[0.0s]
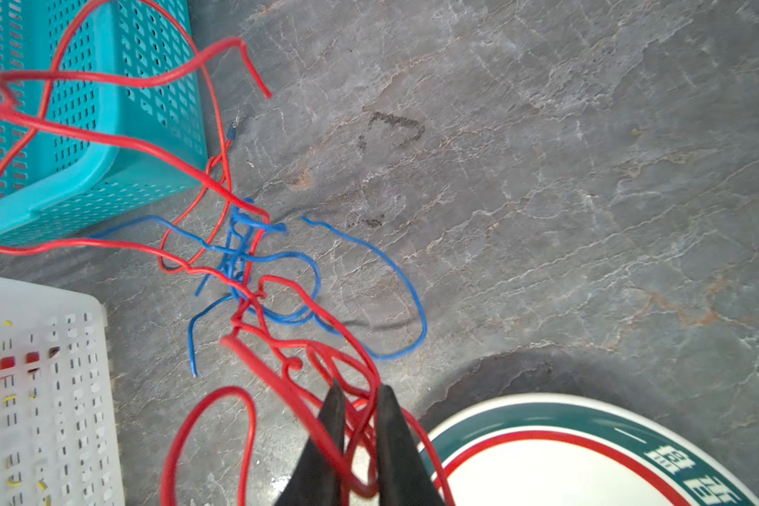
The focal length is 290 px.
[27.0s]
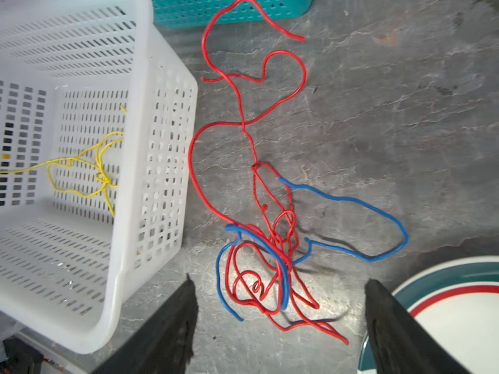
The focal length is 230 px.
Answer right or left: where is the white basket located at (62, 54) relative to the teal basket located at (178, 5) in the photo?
left
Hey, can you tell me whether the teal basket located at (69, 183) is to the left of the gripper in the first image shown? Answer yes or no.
Yes.
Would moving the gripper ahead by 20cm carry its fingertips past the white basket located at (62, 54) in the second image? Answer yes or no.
No.
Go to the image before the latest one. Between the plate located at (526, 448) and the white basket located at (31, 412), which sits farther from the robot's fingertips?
white basket
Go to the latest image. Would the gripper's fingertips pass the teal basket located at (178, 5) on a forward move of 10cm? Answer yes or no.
No.
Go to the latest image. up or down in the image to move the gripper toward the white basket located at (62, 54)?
up
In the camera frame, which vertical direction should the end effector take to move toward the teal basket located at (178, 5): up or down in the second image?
up
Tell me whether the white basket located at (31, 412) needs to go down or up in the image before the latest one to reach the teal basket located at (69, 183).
up
